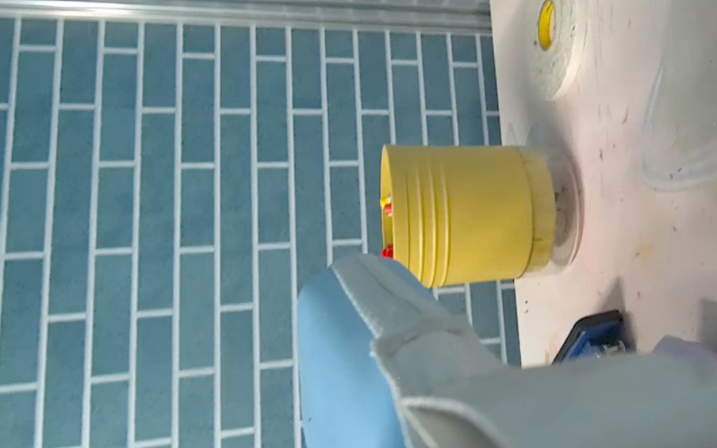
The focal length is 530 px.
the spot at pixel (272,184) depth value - 68.0 cm.
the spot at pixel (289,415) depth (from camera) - 63.9 cm.
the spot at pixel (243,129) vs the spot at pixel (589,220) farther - The spot at pixel (243,129).
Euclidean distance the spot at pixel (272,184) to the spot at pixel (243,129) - 7.1 cm.
